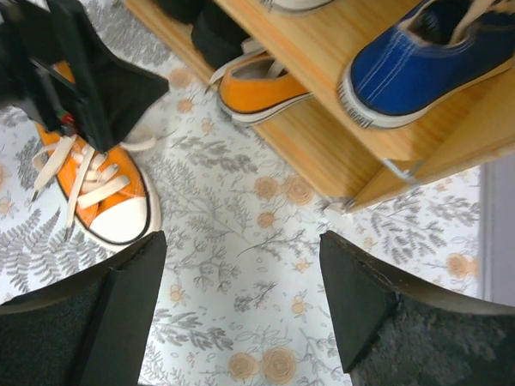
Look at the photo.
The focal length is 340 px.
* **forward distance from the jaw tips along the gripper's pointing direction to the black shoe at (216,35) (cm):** 28.0
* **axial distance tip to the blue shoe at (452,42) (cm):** 15.8
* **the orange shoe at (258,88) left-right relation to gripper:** right
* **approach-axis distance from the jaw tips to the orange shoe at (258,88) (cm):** 23.2
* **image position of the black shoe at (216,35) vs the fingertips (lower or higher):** higher
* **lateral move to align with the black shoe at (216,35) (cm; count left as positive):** 2.9
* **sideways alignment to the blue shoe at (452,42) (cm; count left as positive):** -15.1
